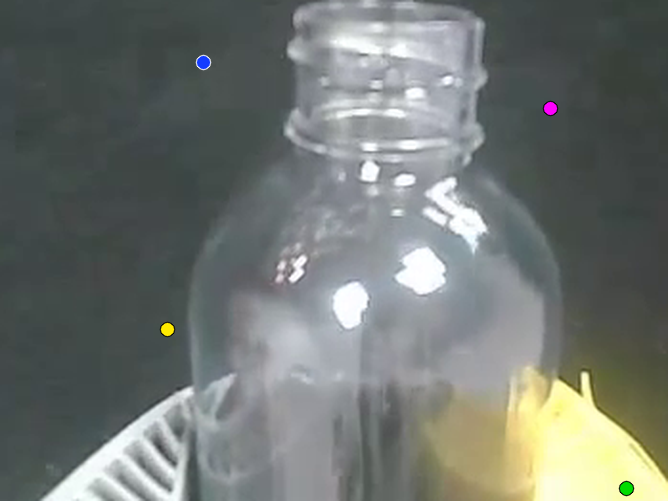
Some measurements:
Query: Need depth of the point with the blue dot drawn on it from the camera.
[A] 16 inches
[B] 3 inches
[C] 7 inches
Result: [C] 7 inches
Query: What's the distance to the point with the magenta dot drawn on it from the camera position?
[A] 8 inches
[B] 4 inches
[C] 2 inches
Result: [A] 8 inches
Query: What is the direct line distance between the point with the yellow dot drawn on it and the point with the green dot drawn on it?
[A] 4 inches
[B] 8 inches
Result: [A] 4 inches
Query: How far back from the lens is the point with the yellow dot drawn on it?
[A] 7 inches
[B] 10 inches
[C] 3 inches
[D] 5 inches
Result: [A] 7 inches
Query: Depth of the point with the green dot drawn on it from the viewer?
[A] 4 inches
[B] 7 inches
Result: [A] 4 inches
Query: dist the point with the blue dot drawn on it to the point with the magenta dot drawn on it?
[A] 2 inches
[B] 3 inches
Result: [B] 3 inches
